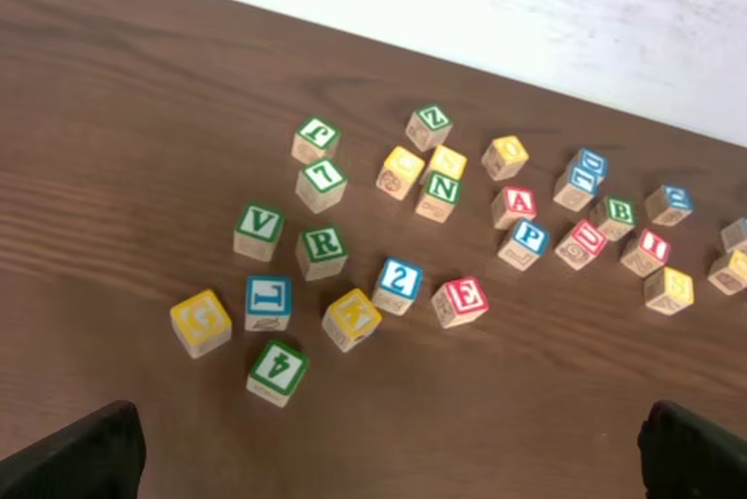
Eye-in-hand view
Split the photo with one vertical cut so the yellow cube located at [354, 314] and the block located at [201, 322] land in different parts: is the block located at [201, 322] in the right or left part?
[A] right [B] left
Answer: [B]
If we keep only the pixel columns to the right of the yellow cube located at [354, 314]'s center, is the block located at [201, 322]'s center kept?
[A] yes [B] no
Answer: [B]
